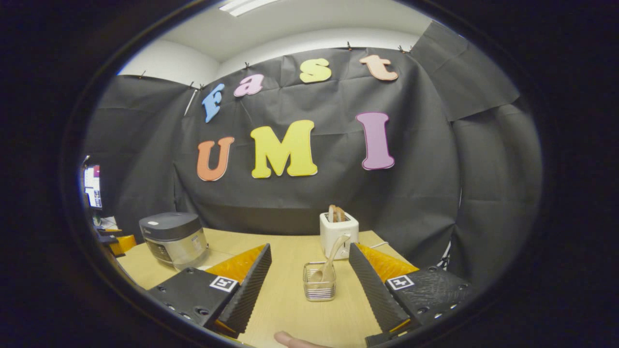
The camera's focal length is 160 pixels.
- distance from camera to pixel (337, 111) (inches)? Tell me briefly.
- Close to 27.5 inches.
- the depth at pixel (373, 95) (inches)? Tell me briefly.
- Pixel (373, 95) sits about 25.5 inches away.
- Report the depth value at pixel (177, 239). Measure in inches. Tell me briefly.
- Roughly 12.6 inches from the viewpoint.
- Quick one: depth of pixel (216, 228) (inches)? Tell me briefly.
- Depth: 33.9 inches.
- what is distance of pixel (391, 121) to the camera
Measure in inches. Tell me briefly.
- 24.3 inches or so.
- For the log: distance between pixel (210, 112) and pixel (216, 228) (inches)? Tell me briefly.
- About 37.8 inches, straight-line.
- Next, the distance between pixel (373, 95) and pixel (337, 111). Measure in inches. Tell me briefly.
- Somewhere around 9.1 inches.
